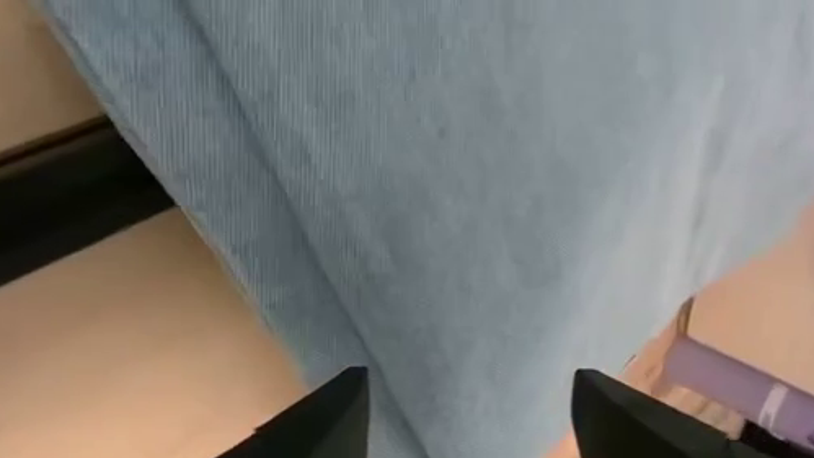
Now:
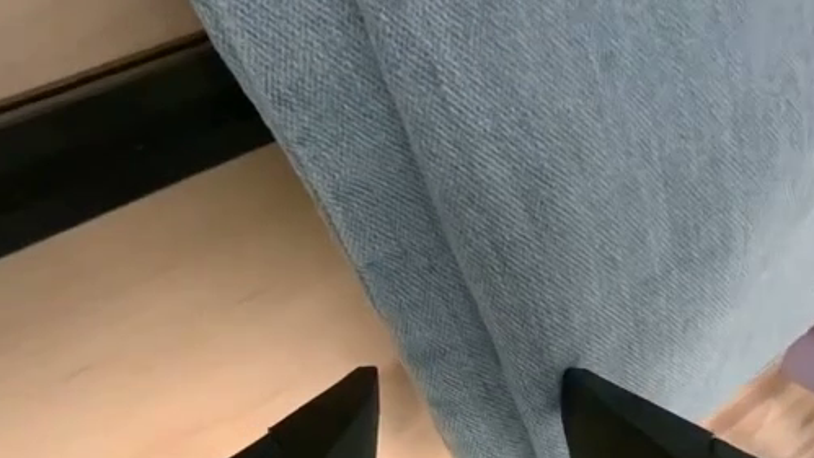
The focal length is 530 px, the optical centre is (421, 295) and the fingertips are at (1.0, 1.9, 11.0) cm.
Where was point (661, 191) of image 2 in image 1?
[498, 230]
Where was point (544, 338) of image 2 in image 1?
[418, 354]
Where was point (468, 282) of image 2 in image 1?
[351, 313]
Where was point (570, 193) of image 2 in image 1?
[424, 235]
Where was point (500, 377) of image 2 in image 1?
[387, 390]
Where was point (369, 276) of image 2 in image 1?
[270, 315]
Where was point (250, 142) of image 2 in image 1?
[150, 210]
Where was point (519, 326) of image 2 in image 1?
[396, 345]
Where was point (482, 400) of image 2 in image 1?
[375, 414]
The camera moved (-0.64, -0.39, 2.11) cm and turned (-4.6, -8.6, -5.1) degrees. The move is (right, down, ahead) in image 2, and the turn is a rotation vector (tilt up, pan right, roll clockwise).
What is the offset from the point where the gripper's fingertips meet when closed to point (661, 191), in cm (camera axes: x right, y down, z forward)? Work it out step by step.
Same point in image 1: (498, 230)
Lens distortion: small
With the camera's turn undone = (498, 230) rotated by (4.6, 8.6, 5.1) degrees = (591, 194)
Disparity in x = 591 - 661 = -70 px
Pixels from centre = 591 - 421 = 170 px
Depth = (focal length · move right - pixels from centre · move ahead) / disparity = (530 · (-0.64) - 170 · 2.11) / (-70) = (-339.2 - 358.7) / (-70) = -697.9 / (-70) = 10.0 cm
Right of the camera = (x - centre x) · depth / focal length = (661 - 421) · 10.0 / 530 = 4.5 cm
Down from the camera = (y - centre y) · depth / focal length = (191 - 295) · 10.0 / 530 = -2.0 cm
Offset = (right, down, depth) - fingertips = (4.5, -2.0, 10.0) - (1.0, 1.9, 11.0) = (3.5, -3.9, -1.0) cm
Would closing now pinch that exact spot? no
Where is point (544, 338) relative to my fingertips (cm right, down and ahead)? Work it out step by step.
Same point in image 1: (418, 354)
Lens distortion: small
With the camera's turn undone = (418, 354) rotated by (4.6, 8.6, 5.1) degrees = (494, 315)
Disparity in x = 494 - 544 = -50 px
Pixels from centre = 494 - 421 = 73 px
Depth = (focal length · move right - pixels from centre · move ahead) / disparity = (530 · (-0.64) - 73 · 2.11) / (-50) = (-339.2 - 154.03) / (-50) = -493.23 / (-50) = 9.9 cm
Right of the camera = (x - centre x) · depth / focal length = (544 - 421) · 9.9 / 530 = 2.3 cm
Down from the camera = (y - centre y) · depth / focal length = (338 - 295) · 9.9 / 530 = 0.8 cm
Offset = (right, down, depth) - fingertips = (2.3, 0.8, 9.9) - (1.0, 1.9, 11.0) = (1.3, -1.1, -1.1) cm
Would closing now pinch that exact spot? maybe
